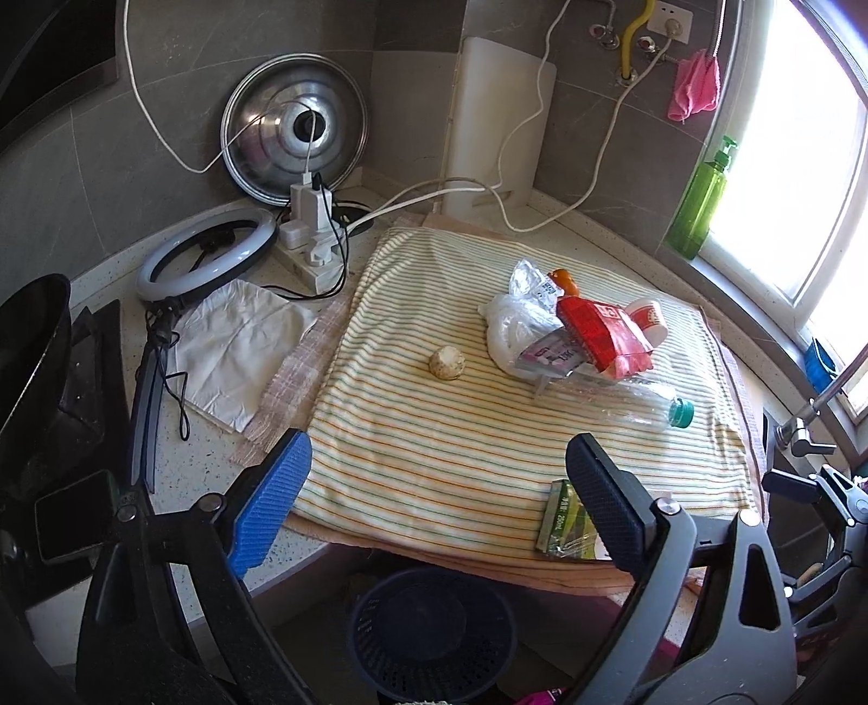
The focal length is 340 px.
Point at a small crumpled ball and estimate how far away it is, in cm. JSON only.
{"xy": [446, 364], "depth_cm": 33.1}
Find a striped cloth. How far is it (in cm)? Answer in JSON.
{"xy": [434, 456], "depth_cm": 28.0}
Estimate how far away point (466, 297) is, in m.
0.430
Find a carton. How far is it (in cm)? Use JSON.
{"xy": [565, 521], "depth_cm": 21.3}
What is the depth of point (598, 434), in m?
0.307
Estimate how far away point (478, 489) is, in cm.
26.7
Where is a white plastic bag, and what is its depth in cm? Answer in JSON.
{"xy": [516, 331], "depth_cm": 35.2}
